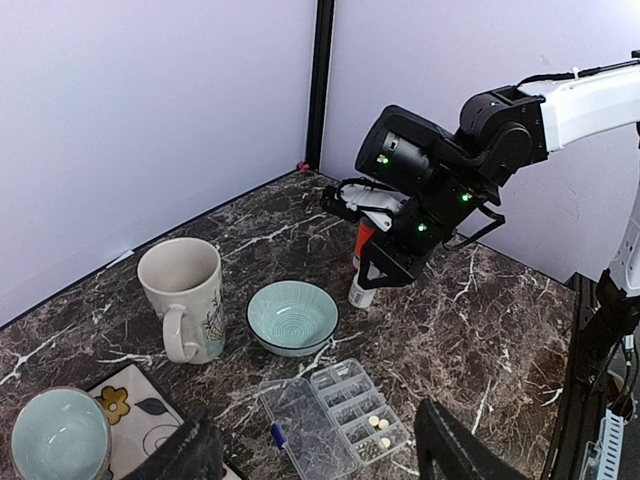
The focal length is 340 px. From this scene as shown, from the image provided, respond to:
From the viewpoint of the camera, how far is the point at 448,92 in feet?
2.086

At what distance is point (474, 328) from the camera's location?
1.556 ft

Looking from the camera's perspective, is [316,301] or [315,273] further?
[315,273]

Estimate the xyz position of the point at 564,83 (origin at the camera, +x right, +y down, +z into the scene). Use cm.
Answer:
(23.3, -14.5, 23.3)

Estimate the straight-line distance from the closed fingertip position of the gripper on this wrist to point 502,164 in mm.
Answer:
250

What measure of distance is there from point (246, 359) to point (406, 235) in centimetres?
24.8

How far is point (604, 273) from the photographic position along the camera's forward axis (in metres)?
0.381

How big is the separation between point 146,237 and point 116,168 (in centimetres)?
15.5

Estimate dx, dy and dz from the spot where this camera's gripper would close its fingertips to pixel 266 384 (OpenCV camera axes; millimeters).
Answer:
(-56, 118, 294)

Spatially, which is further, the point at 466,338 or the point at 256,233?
the point at 256,233

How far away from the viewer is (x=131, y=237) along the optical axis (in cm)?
57.6

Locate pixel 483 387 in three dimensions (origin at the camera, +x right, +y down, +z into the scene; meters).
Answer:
(0.228, 0.194, 0.388)

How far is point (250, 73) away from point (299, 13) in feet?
0.653

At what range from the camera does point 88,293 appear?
469 millimetres

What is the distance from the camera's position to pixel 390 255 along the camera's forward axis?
0.349 meters

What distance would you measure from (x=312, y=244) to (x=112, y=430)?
43.9cm

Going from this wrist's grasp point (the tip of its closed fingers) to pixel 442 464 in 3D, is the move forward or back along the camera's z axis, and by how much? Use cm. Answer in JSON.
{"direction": "back", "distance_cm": 3.2}

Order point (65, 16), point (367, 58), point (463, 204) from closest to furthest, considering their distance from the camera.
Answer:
point (463, 204) < point (65, 16) < point (367, 58)

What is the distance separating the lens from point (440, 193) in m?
0.301

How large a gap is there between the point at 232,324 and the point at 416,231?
0.909 feet

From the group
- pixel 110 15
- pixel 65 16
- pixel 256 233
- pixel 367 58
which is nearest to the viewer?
pixel 65 16

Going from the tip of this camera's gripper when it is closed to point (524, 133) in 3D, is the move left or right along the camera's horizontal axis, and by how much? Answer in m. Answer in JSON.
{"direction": "right", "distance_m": 0.169}

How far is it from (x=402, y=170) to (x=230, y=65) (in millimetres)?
480

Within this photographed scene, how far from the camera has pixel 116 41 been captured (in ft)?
1.312

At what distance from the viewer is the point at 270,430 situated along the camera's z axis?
33.9 centimetres

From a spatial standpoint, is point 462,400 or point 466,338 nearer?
point 462,400

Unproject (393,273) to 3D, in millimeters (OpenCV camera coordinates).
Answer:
(86, 34, 354)
